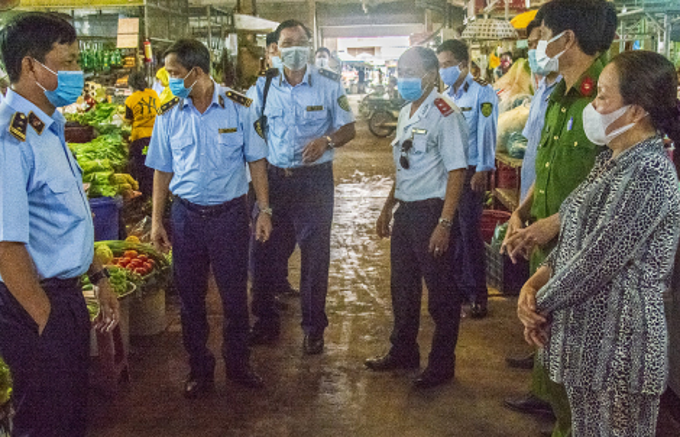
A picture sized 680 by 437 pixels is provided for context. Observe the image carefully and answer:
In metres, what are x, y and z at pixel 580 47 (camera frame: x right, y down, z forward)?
(0.99, -0.70, 3.37)

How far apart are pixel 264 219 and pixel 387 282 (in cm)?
257

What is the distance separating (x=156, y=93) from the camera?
10162 millimetres

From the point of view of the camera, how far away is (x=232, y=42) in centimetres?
1547

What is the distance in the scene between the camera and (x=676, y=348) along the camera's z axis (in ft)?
13.2

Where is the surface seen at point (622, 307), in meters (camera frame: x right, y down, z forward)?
(0.84, 0.27, 2.42)

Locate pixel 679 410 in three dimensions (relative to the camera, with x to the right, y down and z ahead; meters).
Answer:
(1.75, 0.99, 4.19)

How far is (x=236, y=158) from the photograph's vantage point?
4.42m

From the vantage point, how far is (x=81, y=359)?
2.78 meters

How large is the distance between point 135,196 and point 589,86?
17.1 ft

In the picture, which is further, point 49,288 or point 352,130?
point 352,130

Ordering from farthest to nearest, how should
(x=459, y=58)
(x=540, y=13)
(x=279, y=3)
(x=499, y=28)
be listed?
(x=279, y=3), (x=499, y=28), (x=459, y=58), (x=540, y=13)

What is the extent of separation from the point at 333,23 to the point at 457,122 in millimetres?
23855

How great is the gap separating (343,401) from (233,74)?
39.6 ft

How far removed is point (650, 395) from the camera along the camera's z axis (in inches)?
96.6

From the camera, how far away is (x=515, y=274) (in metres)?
6.48

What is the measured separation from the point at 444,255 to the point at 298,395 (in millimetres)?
1151

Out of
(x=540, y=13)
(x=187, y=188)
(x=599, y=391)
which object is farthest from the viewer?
(x=187, y=188)

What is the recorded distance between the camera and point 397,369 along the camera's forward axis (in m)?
4.94

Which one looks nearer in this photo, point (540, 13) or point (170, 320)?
point (540, 13)

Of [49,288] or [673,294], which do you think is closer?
[49,288]

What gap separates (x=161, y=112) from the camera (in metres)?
4.50

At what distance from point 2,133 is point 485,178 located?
13.6 ft
